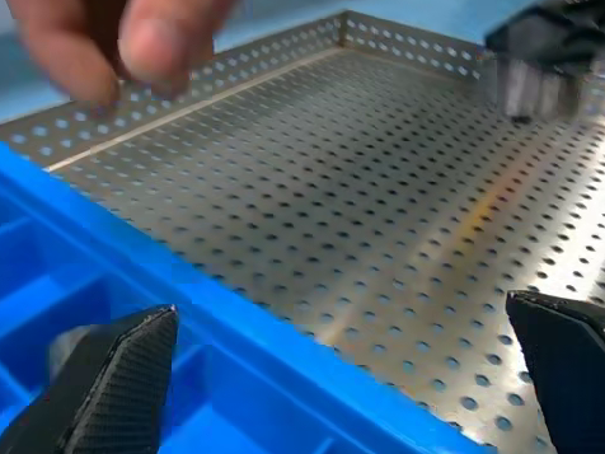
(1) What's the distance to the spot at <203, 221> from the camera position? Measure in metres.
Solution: 0.304m
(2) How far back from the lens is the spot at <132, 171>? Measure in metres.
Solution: 0.342m
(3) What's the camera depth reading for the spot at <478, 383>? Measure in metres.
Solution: 0.226m
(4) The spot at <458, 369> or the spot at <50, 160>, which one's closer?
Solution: the spot at <458, 369>
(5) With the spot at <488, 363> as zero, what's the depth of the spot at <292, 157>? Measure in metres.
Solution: 0.135m
